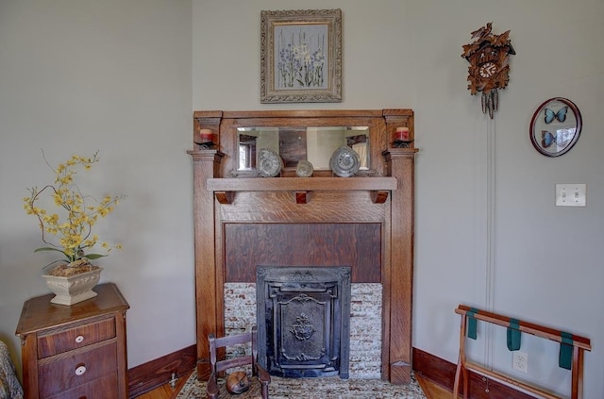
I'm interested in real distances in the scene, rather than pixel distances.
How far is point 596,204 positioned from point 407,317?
4.29ft

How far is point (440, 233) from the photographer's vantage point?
1987 mm

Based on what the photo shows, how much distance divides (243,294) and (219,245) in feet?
1.42

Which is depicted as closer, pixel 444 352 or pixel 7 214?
pixel 7 214

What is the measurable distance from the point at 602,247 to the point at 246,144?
229 cm

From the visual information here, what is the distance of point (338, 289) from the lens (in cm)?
203

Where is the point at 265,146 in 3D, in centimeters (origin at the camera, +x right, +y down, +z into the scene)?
(-29, -42, 208)

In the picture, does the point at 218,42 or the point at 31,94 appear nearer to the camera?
the point at 31,94

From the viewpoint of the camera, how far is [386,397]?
1.83 m

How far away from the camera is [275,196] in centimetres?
204

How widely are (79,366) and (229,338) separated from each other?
2.42 feet

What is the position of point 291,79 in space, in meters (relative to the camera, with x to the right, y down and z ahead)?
(-0.09, -0.97, 2.11)

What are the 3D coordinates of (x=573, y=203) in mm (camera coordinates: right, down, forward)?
(1540, 21, 1484)

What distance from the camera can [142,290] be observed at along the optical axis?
191 centimetres

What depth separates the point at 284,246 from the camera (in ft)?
6.76

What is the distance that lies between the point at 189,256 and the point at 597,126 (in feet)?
8.98

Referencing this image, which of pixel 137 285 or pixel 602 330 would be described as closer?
pixel 602 330

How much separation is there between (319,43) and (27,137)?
6.66 feet

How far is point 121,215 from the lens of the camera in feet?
6.00

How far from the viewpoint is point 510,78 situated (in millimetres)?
1666

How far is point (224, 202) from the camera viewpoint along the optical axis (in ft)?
6.51
